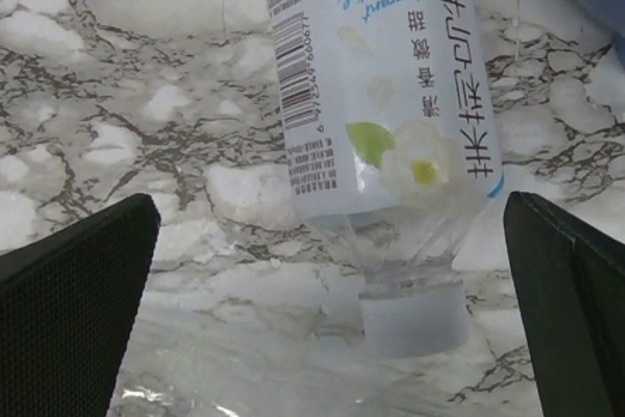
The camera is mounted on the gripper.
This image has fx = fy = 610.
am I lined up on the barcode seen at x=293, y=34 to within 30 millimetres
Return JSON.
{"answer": true}
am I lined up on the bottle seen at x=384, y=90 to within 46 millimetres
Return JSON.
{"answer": true}
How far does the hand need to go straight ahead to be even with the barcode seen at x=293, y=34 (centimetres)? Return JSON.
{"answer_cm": 4.8}
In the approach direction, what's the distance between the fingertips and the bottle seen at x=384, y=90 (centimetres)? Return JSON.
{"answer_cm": 2.7}
